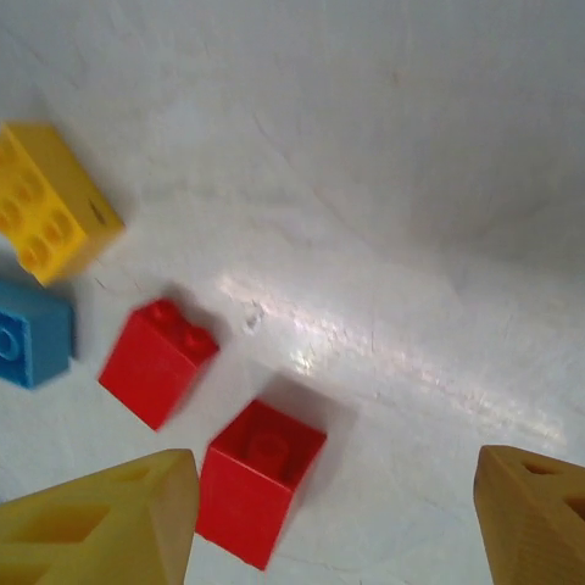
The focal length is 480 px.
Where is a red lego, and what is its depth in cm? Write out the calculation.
Location: (257, 462)
Edges: (219, 545), (281, 412)
Size in pixels = sqrt((281 - 219)^2 + (545 - 412)^2) = 147 px
Actual size ≈ 4.8 cm
Distance from the camera = focal length * actual size / size in pixels = 480 * 4.8 / 147 = 15.7 cm
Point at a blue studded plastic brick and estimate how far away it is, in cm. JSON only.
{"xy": [9, 329], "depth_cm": 18.1}
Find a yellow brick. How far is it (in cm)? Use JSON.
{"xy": [44, 204], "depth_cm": 16.2}
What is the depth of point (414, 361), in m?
0.15
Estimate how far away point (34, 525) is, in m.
0.07
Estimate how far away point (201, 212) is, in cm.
16.5
